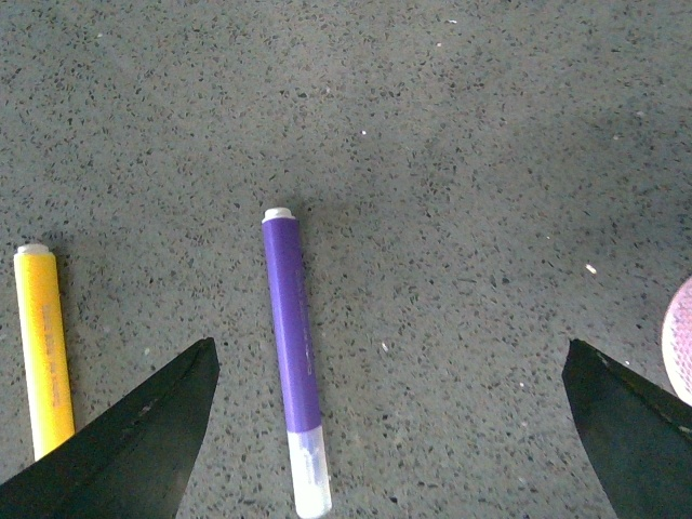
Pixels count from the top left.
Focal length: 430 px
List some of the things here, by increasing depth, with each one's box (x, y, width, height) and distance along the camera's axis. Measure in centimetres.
pink round object: [662, 278, 30, 127]; 18.5 cm
purple marker: [263, 208, 69, 311]; 19.0 cm
yellow marker: [14, 244, 61, 216]; 19.1 cm

